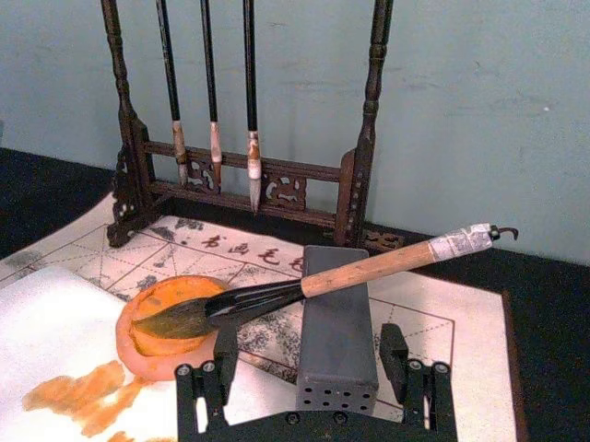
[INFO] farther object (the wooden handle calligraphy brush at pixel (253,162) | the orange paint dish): the wooden handle calligraphy brush
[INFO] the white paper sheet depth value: 29.8 cm
